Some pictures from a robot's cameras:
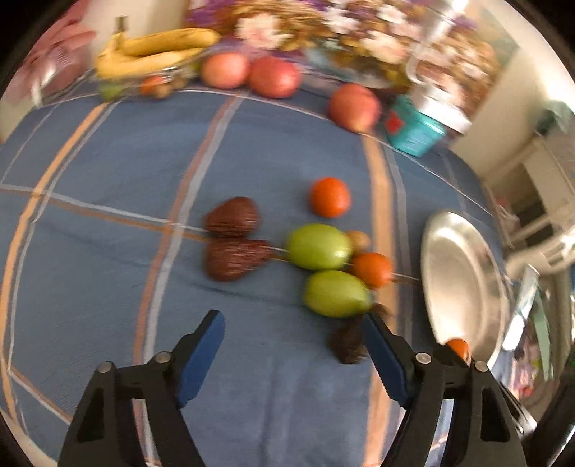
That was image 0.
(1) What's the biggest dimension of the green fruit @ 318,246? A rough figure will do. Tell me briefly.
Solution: around 54 millimetres
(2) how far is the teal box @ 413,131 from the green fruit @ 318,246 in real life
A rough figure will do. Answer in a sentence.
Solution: The distance is about 275 millimetres.
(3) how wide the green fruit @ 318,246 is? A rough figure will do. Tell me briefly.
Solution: Best guess: 38 millimetres.
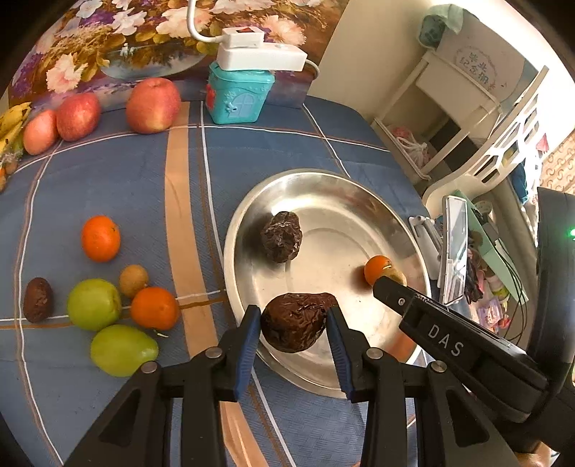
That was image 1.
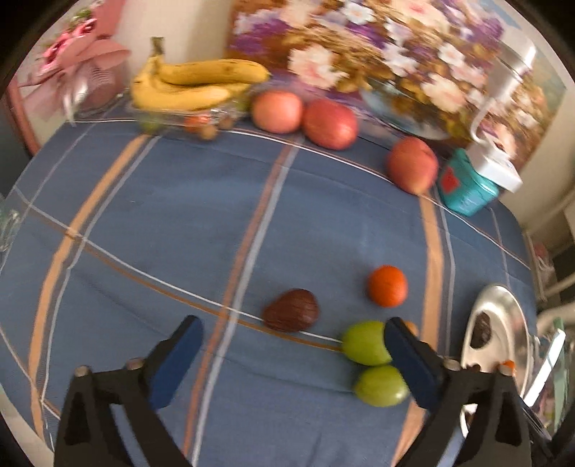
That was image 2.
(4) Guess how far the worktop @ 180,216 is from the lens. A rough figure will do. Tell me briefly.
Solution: Roughly 203 millimetres from the viewpoint.
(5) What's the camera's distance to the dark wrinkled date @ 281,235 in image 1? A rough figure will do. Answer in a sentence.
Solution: Its depth is about 182 millimetres.
